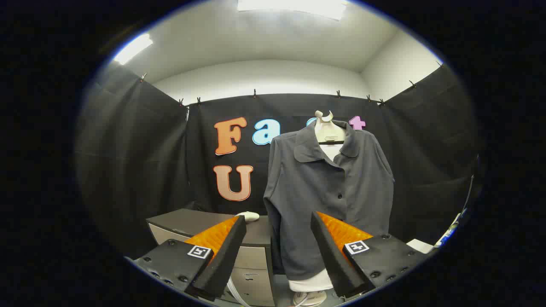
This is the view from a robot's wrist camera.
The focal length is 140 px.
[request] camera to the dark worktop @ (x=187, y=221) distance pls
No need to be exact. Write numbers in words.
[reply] Forty-six centimetres.
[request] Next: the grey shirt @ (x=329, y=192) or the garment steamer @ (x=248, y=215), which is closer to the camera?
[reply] The grey shirt.
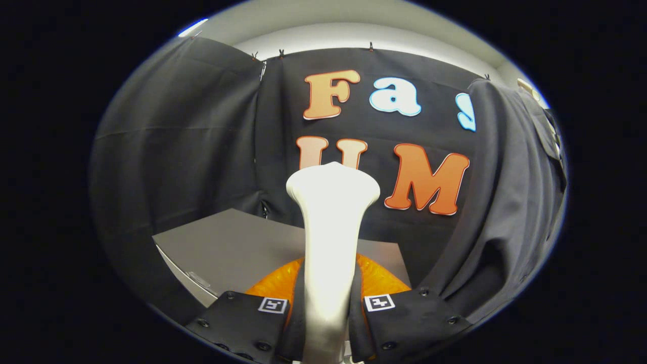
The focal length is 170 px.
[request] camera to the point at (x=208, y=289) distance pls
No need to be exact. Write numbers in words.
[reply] Fifteen centimetres.
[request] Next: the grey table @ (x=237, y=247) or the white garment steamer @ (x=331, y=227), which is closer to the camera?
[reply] The white garment steamer.
